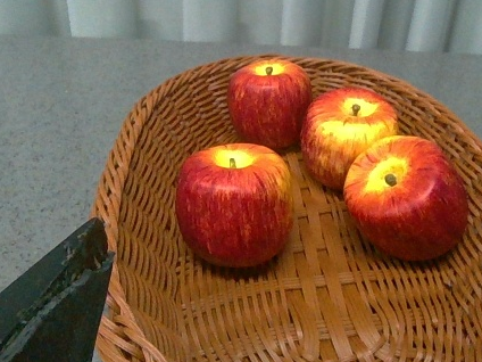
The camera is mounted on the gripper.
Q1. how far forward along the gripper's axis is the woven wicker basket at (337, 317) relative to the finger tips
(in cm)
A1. 8.4 centimetres

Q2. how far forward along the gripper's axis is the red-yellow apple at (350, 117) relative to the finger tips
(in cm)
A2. 19.6 centimetres

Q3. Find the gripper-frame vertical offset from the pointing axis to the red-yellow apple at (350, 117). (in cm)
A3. 8.1 centimetres down

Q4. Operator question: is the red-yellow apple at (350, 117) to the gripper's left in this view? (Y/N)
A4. N

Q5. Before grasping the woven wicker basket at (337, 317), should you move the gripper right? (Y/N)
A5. Y

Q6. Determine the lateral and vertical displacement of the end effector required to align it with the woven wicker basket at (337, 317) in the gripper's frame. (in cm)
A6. 4.0 centimetres to the right; 14.2 centimetres down

